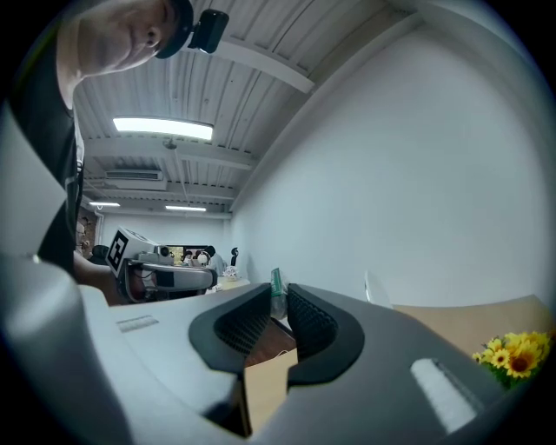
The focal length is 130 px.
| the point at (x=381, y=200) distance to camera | 64.7 cm |
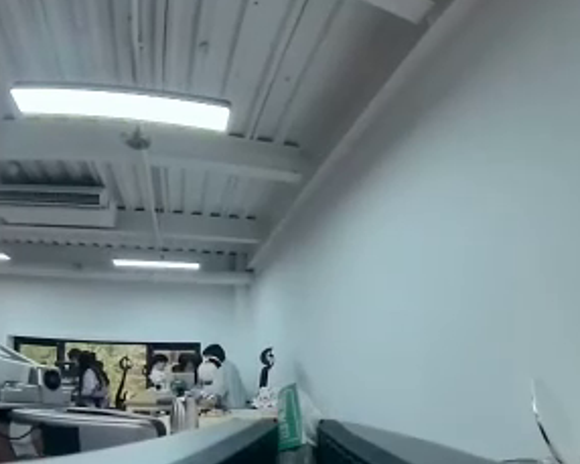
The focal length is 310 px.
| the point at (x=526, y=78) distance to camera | 87.7 cm |
